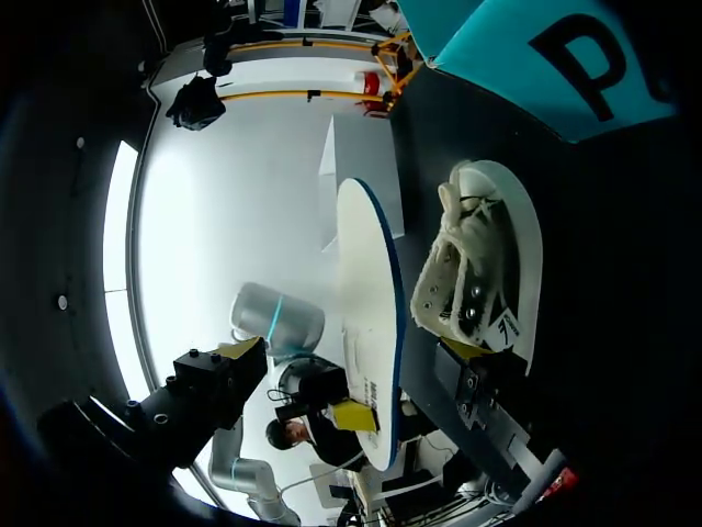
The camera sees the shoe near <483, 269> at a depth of 17 cm.
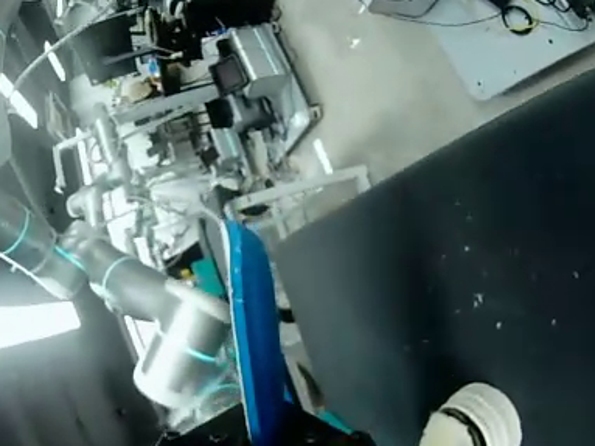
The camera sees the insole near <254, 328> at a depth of 9 cm.
